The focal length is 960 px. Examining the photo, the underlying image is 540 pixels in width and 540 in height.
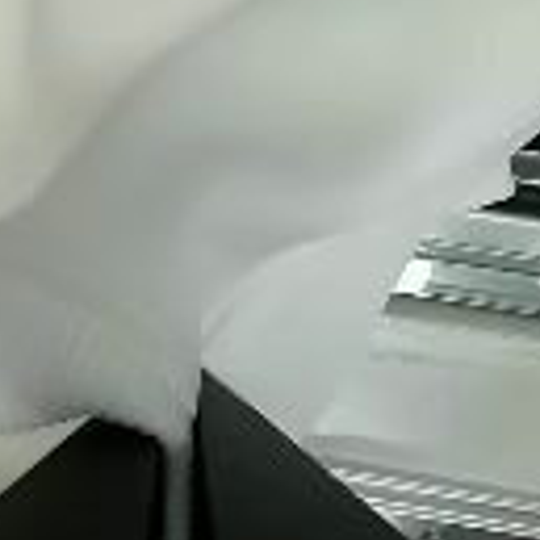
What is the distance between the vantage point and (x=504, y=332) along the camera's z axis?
1.230 ft

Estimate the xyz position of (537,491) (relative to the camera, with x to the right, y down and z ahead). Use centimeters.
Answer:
(11.0, 9.2, 41.0)

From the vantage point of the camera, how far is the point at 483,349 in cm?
37.9

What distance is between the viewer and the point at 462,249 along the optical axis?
1.173ft

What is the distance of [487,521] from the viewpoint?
1.371ft

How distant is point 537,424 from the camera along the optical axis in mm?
394

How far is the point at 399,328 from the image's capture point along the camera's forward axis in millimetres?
376

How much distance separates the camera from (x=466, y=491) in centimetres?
41.1

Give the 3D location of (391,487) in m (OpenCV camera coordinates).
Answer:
(0.051, 0.092, 0.412)

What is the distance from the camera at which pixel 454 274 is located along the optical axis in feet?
1.190

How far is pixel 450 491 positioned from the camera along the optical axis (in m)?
0.412

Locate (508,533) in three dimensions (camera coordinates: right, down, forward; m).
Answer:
(0.101, 0.113, 0.421)
